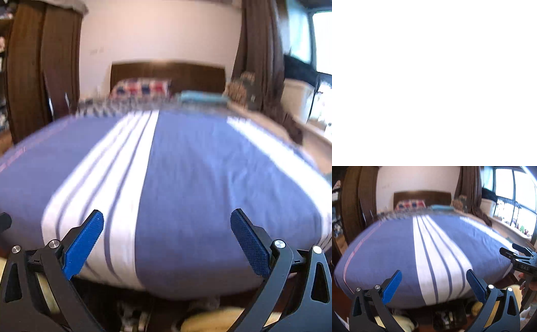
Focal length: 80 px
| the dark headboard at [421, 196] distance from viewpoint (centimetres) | 161.0 |
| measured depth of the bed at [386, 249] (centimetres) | 33.0 |
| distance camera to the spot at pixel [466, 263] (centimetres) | 27.9 |
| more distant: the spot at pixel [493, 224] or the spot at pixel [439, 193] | spot at pixel [439, 193] |
